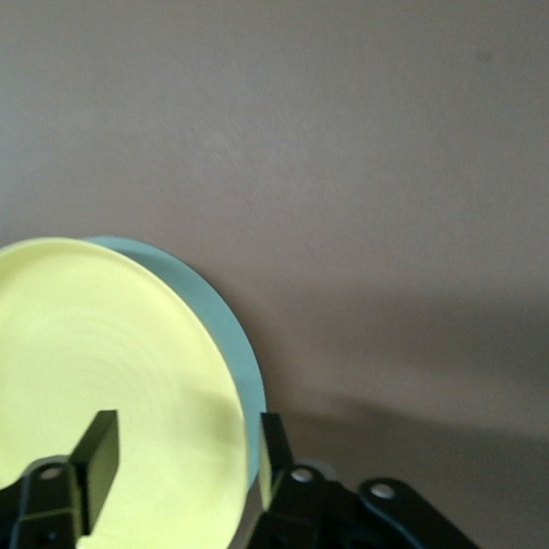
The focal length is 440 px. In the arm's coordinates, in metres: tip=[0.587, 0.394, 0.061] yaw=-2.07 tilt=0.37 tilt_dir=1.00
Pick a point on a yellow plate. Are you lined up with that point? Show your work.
Yellow plate: at (58, 331)
Spot straight below the gripper: (220, 406)
Error right in the image: about -0.091 m
Error up in the image: about 0.027 m
Image right, in the arm's axes = (cos(yaw), sin(yaw)) = (cos(-2.07), sin(-2.07)) = (-0.479, -0.878)
Image up, in the arm's axes = (-sin(yaw), cos(yaw)) = (0.878, -0.479)
Move = error right * image right + error up * image up = -0.091 * (-0.479, -0.878) + 0.027 * (0.878, -0.479) = (0.067, 0.067) m
Goal = tip + move = (0.587, 0.394) + (0.067, 0.067) = (0.654, 0.461) m
Length of the move = sqrt(0.067^2 + 0.067^2) = 0.095 m
Lined up (within 0.02 m)? 0.095 >= 0.02, so no
